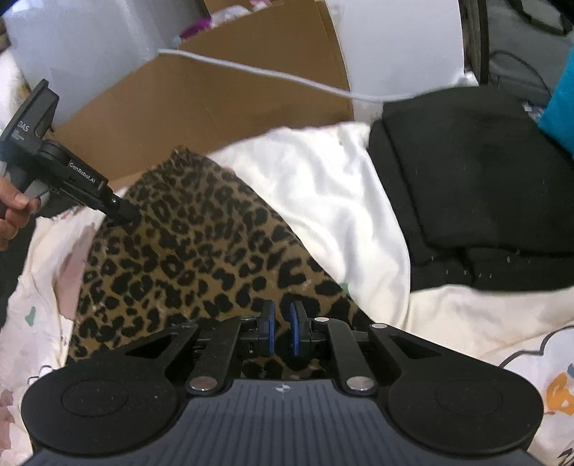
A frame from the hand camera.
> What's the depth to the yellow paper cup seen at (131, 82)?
I can't answer that: there isn't a yellow paper cup in the photo.
